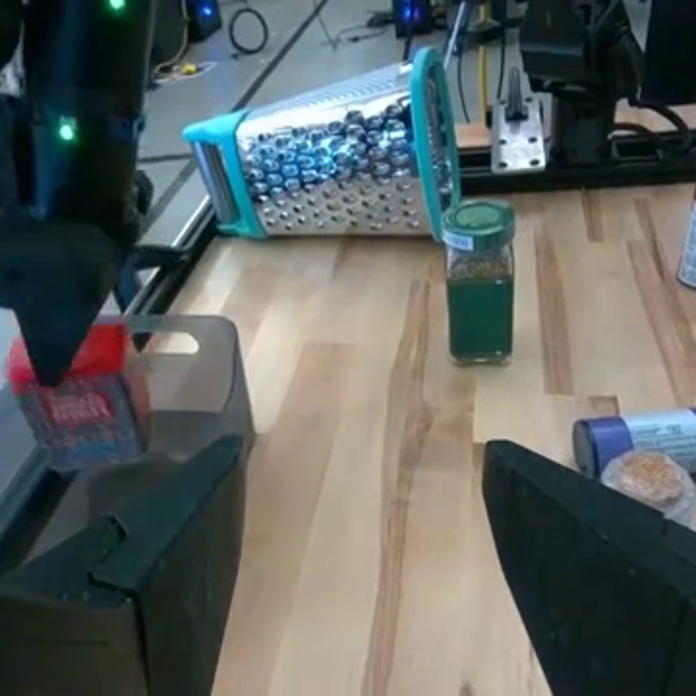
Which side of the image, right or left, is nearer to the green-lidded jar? Right
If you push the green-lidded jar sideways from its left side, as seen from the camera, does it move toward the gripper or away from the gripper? Away from the gripper
